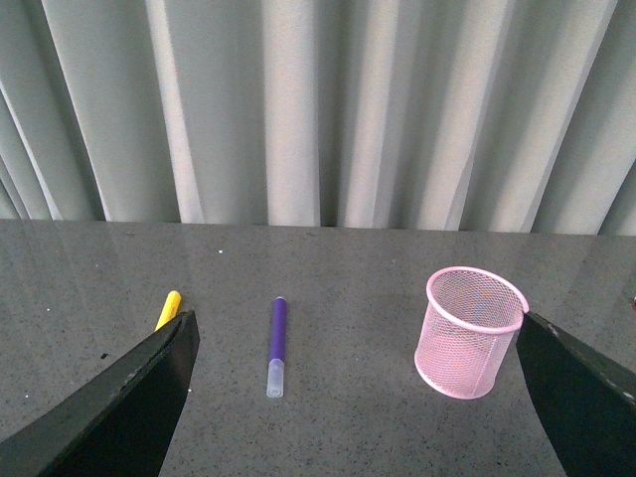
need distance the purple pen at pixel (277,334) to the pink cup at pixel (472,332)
20.5 centimetres
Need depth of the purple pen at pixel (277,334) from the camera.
43.2 centimetres
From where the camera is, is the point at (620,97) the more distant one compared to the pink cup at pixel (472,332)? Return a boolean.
true
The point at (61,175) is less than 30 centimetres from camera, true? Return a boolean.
false
